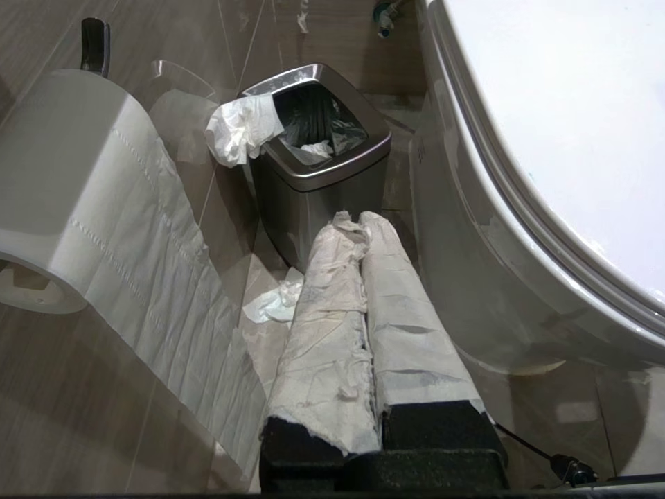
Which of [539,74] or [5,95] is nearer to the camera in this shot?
[5,95]

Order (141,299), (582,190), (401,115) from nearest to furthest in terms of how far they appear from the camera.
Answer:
(141,299)
(582,190)
(401,115)

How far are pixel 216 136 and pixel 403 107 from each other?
0.670 meters

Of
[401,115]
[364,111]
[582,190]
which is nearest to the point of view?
[582,190]

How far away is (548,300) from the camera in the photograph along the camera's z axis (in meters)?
0.410

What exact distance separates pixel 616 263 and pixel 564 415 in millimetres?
467

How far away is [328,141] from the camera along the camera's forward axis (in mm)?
796

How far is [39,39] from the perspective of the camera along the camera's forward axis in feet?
0.882

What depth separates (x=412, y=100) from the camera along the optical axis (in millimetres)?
1147

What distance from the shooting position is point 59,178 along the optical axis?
0.602 ft

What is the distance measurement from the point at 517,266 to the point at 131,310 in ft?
1.120

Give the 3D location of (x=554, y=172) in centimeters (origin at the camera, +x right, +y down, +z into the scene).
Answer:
(19.2, -6.7, 39.7)

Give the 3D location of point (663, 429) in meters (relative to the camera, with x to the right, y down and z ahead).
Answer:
(0.509, 0.277, 0.704)

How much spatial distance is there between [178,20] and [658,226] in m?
0.497

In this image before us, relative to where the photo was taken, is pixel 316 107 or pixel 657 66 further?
pixel 316 107

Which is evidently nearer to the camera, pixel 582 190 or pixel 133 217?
pixel 133 217

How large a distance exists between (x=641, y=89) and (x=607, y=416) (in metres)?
0.515

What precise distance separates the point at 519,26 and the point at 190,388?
0.494 m

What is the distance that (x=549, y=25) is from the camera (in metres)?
0.500

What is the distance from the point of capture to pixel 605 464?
67.6 cm

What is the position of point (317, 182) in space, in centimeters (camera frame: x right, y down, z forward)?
(-2.0, -9.0, 61.4)

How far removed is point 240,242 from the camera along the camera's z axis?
0.805 meters

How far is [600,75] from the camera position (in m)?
0.458
